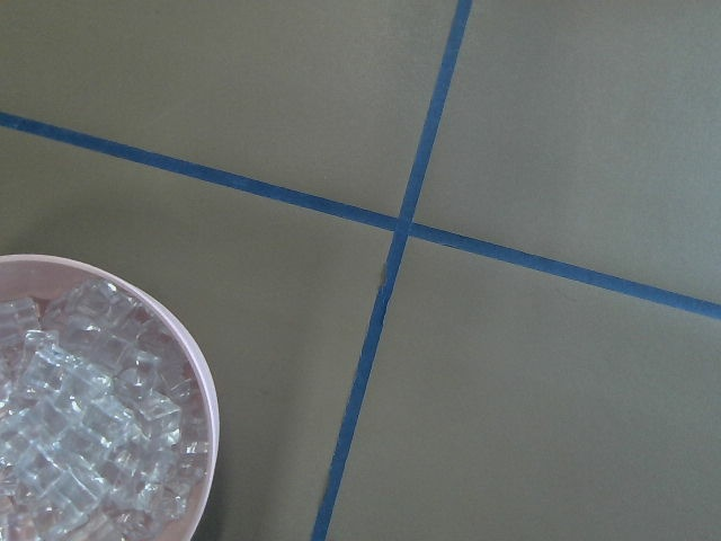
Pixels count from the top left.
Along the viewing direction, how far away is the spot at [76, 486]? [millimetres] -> I'd estimate 308 mm.
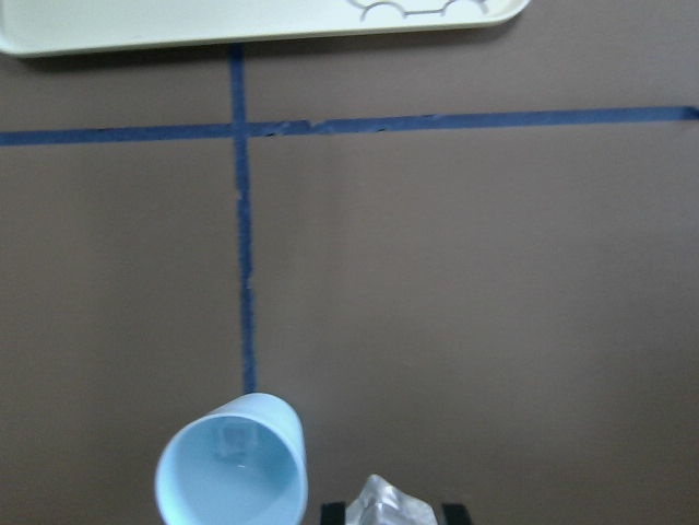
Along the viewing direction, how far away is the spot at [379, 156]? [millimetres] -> I'd estimate 343 mm.
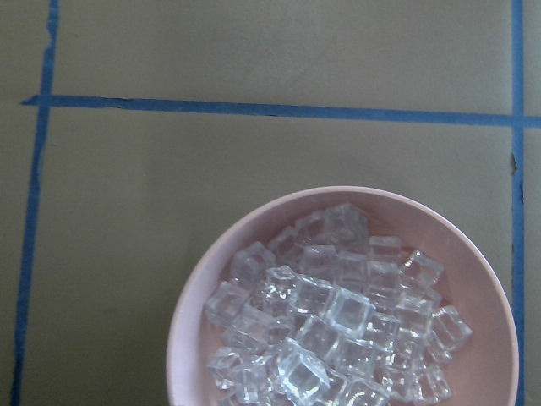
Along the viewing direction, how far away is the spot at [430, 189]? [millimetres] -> I'd estimate 333 mm.
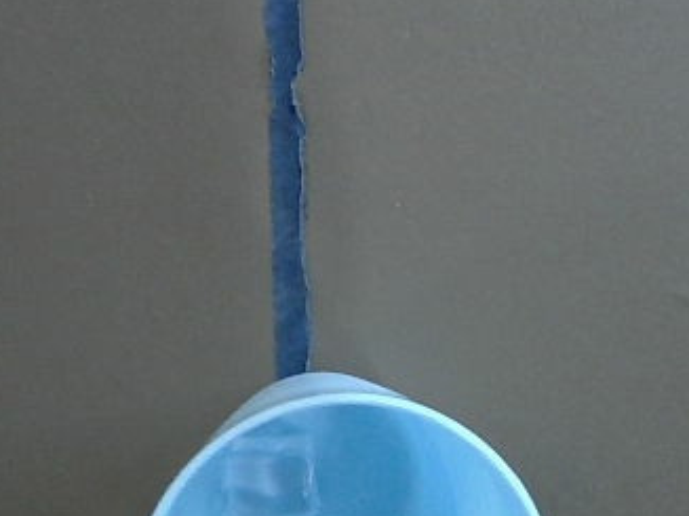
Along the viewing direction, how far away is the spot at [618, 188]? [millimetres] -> I'd estimate 262 mm.
